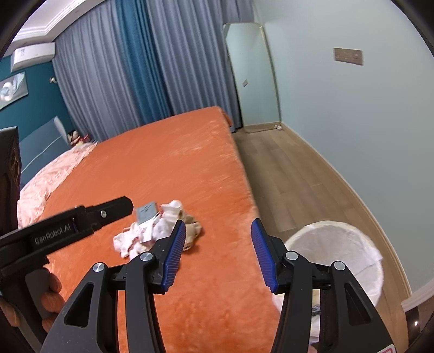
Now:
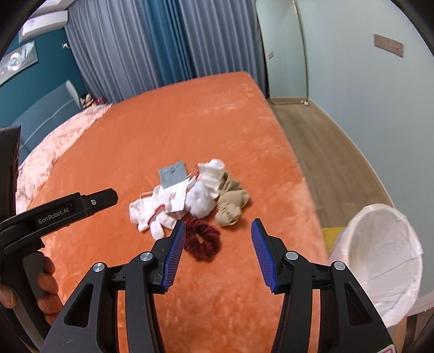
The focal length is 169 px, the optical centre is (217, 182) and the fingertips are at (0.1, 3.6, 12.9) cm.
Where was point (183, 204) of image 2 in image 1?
[150, 236]
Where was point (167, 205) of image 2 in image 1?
[140, 237]
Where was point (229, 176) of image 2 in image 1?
[184, 213]
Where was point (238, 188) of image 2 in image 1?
[192, 222]
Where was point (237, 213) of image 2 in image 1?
[188, 241]
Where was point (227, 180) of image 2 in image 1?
[182, 217]
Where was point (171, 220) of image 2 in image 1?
[144, 248]
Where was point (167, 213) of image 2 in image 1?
[141, 243]
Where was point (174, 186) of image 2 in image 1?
[146, 223]
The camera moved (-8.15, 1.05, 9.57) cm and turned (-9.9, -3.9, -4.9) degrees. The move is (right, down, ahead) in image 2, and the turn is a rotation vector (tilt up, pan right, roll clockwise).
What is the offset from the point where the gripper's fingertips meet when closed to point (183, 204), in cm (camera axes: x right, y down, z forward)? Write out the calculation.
In image 1: (150, 236)
Lens distortion: too large to triangulate
Depth ≈ 30.2 cm
Right of the camera ≈ -6.2 cm
Down from the camera ≈ 4.1 cm
From the fingertips = (right, down, depth) − fingertips = (-6.2, 4.1, 30.2) − (0.1, 3.6, 12.9) = (-6.3, 0.5, 17.3) cm
Would the fingertips close on that exact spot? no
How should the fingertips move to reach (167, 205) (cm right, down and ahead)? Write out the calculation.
In image 1: (140, 237)
Lens distortion: too large to triangulate
Depth ≈ 31.9 cm
Right of the camera ≈ -9.7 cm
Down from the camera ≈ 4.5 cm
From the fingertips = (right, down, depth) − fingertips = (-9.7, 4.5, 31.9) − (0.1, 3.6, 12.9) = (-9.8, 0.9, 19.0) cm
Would the fingertips close on that exact spot? no
